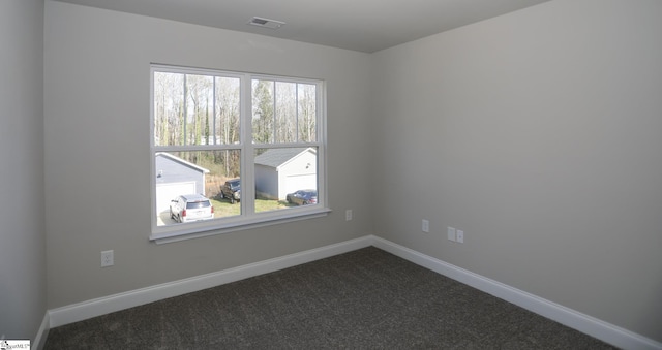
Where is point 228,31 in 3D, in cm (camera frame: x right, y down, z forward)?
(-89, -124, 323)

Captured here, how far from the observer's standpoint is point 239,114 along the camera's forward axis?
3.45 meters

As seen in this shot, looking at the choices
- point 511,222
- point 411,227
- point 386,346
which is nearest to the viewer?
point 386,346

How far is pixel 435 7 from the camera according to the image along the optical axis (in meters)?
2.72

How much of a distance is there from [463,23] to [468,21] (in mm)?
60

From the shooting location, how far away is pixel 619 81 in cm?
231

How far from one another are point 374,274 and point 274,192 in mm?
1266

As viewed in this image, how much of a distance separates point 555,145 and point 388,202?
1.86 metres

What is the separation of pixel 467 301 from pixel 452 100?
172 centimetres

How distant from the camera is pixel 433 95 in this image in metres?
3.52

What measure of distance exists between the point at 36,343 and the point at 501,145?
3.46m

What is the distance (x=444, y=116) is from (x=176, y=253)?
8.68ft

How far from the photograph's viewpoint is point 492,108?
304cm

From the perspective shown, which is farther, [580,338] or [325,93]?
[325,93]

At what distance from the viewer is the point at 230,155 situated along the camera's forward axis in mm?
3438

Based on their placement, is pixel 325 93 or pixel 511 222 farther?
pixel 325 93

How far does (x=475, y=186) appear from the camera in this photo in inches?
127

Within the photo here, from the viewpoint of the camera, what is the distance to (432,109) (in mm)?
3545

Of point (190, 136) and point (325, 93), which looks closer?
point (190, 136)

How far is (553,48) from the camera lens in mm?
2604

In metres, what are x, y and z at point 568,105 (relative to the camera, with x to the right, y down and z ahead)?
(1.63, -0.47, 2.56)

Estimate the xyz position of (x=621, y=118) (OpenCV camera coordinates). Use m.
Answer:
(1.80, -0.35, 2.31)

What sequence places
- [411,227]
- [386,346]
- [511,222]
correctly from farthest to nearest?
1. [411,227]
2. [511,222]
3. [386,346]
